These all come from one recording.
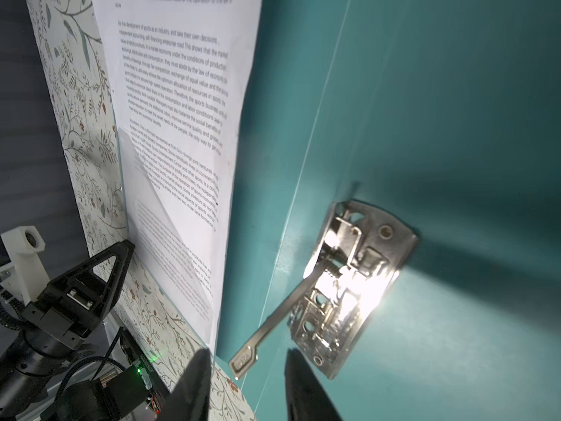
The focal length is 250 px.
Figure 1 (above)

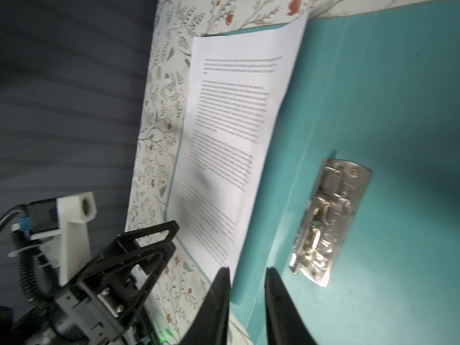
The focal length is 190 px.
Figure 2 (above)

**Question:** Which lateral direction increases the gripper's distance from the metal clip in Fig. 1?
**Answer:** left

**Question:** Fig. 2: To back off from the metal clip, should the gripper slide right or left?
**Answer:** left

